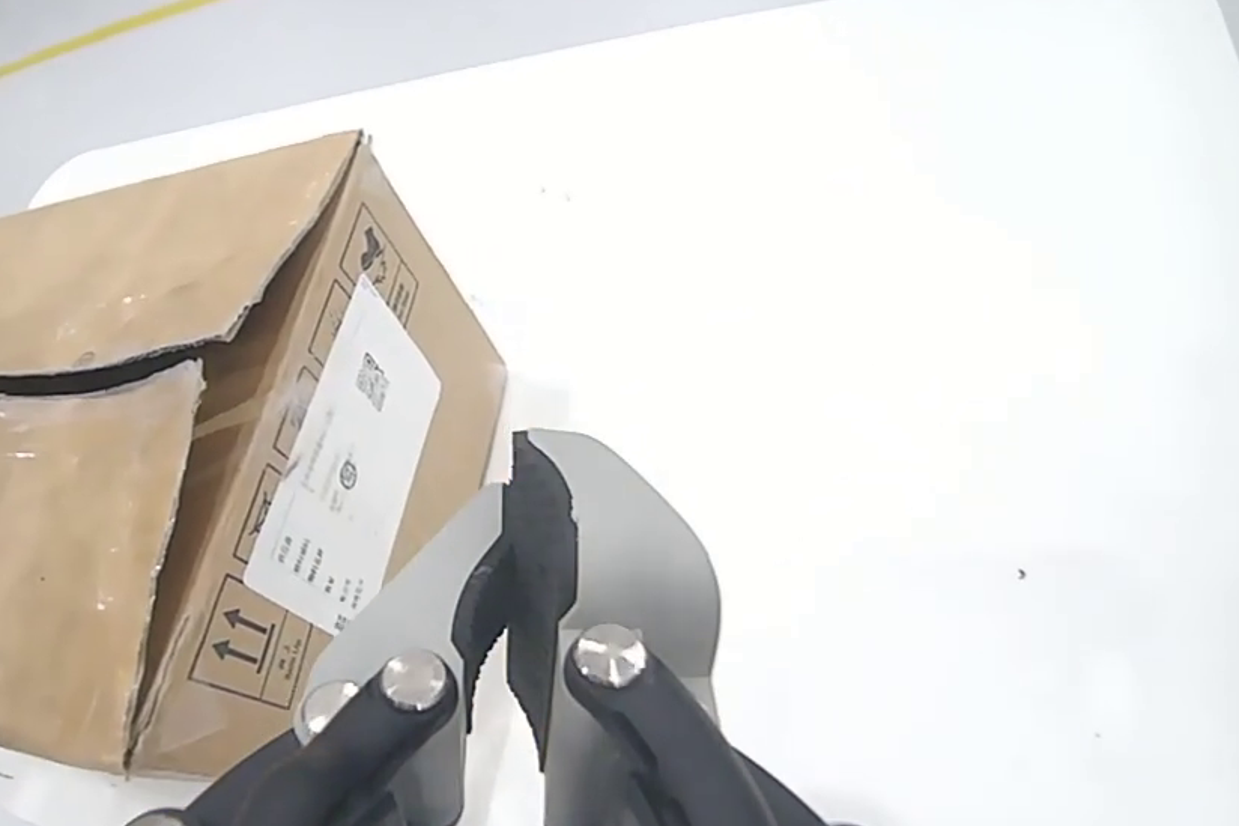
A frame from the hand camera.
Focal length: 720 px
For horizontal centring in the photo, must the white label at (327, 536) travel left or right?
right
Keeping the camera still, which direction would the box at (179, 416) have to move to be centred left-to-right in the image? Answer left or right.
right
